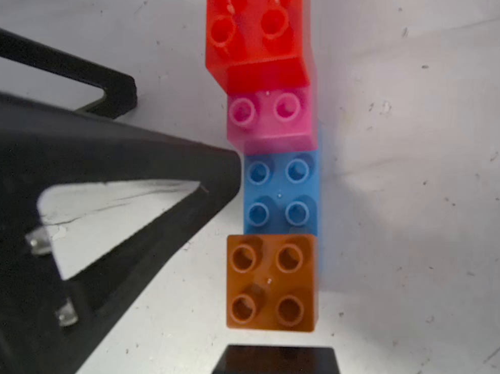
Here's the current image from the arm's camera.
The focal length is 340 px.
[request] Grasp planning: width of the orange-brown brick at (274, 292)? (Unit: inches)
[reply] A gripper closing on the orange-brown brick at (274, 292) needs an opening of about 1.2 inches.
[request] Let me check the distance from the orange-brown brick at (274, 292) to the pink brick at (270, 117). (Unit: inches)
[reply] The direct distance between the orange-brown brick at (274, 292) and the pink brick at (270, 117) works out to 2.3 inches.
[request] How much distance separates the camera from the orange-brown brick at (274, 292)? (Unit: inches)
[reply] The z-distance from the camera to the orange-brown brick at (274, 292) is 4.7 inches.
